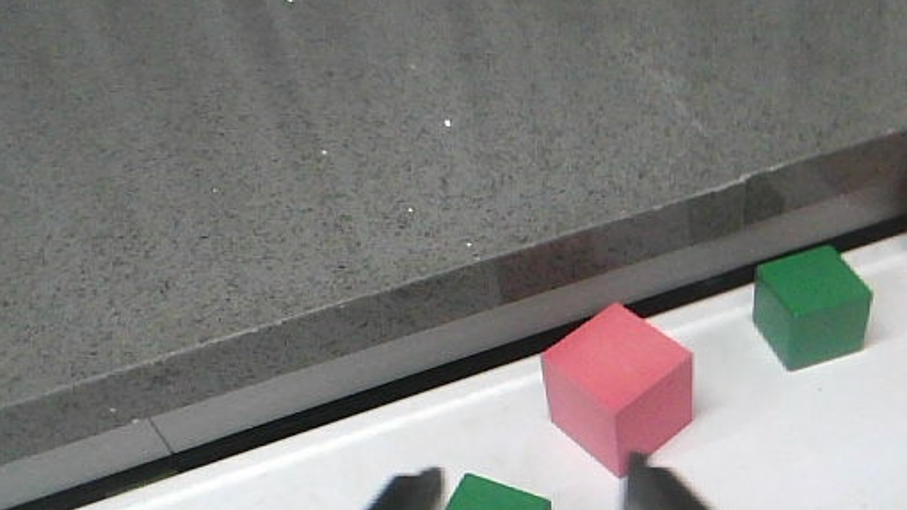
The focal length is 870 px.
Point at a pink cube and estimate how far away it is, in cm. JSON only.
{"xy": [616, 377], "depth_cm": 46.5}
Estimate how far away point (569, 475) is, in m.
0.497
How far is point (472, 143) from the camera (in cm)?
57.7
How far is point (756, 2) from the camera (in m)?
0.663
